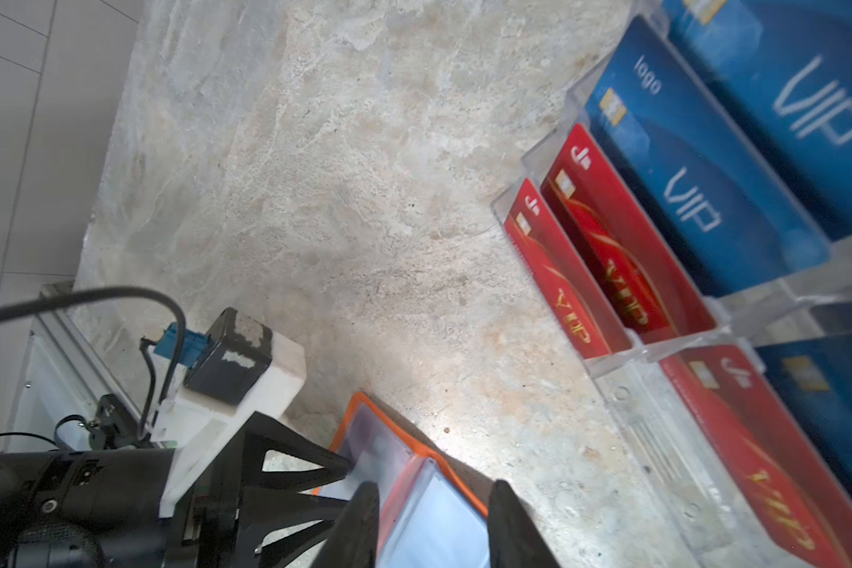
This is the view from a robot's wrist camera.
**If the image were rotated 180 degrees, which side of the blue card near [742, 236] would the red credit card near [575, 297] be on, left or right?**
right

**When adding a border on one side to centre the red credit card near [575, 297], which side gets the border, right or left?**
right

**Would the blue card near [742, 236] survive a crop that discards the left half of the image?**
yes

**With a depth crop keeping only points farther than some threshold, which of the blue card near [742, 236] or the red credit card near [575, 297] could be kept while the other is removed?**
the red credit card

